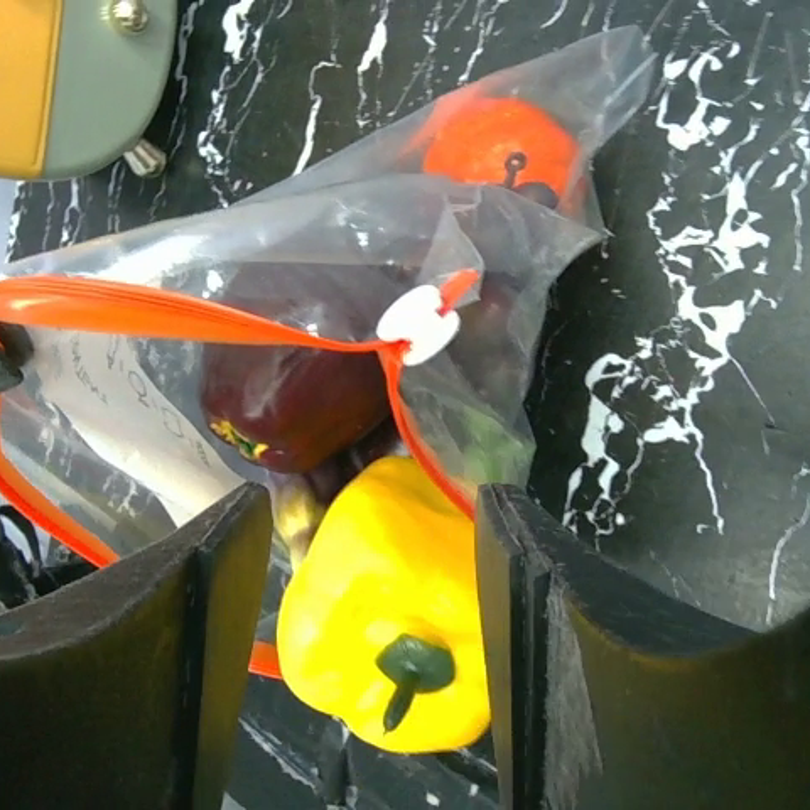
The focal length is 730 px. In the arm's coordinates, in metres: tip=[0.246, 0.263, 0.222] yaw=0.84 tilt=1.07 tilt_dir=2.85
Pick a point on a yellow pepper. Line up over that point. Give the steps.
Yellow pepper: pixel (377, 625)
Spot straight below the gripper: (679, 467)
Offset right in the image: about -0.030 m
Offset up in the image: about -0.038 m
Image right, in the arm's axes = (cos(yaw), sin(yaw)) = (cos(0.84), sin(0.84)) = (0.667, 0.745)
Image up, in the arm's axes = (-sin(yaw), cos(yaw)) = (-0.745, 0.667)
Move = offset right * image right + offset up * image up = -0.030 * (0.667, 0.745) + (-0.038) * (-0.745, 0.667) = (0.008, -0.048) m
New position = tip + move = (0.246, 0.263) + (0.008, -0.048) = (0.254, 0.215) m
Length of the move = sqrt(0.008^2 + (-0.048)^2) = 0.049 m
Lined up before moving (within 0.02 m)? 0.049 >= 0.02, so no
